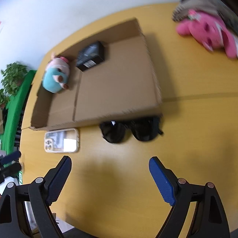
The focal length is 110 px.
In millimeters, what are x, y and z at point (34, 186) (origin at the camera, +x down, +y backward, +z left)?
(49, -53, 61)

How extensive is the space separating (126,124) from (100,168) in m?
0.13

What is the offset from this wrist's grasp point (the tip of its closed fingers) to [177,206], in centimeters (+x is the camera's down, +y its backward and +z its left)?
(0.8, 8.0, -4.8)

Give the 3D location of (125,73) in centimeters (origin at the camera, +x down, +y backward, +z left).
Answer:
(-13.2, -30.5, -2.1)

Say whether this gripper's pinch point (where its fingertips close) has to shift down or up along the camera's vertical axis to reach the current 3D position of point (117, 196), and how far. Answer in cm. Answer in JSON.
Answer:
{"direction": "down", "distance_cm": 13.5}

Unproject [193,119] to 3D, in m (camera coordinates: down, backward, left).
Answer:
(-0.003, -0.206, -0.162)

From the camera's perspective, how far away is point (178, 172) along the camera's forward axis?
0.615 feet

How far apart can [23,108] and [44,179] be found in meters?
1.28

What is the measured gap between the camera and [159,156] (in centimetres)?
21.4

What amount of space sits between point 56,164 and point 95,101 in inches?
9.98

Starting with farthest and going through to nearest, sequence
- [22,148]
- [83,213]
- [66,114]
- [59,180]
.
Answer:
1. [22,148]
2. [66,114]
3. [83,213]
4. [59,180]

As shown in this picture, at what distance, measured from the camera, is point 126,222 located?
18.5 centimetres

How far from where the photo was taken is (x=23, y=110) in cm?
92.5

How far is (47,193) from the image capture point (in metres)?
0.05

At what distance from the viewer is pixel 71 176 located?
0.934 feet

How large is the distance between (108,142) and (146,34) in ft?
1.38

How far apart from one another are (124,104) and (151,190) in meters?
0.21

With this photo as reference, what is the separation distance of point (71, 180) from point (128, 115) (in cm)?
25.9

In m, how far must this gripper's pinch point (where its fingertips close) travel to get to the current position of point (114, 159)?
0.14

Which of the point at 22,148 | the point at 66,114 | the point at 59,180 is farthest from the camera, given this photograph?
the point at 22,148

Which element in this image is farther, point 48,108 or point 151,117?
point 48,108

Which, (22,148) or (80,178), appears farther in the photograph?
(22,148)

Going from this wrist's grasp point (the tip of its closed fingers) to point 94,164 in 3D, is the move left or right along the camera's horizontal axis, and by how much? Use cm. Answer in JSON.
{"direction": "left", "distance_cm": 5.3}

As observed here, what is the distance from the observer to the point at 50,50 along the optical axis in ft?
2.59

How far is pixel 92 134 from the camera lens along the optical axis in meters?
0.30

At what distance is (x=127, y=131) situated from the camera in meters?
0.26

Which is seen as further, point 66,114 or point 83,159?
point 66,114
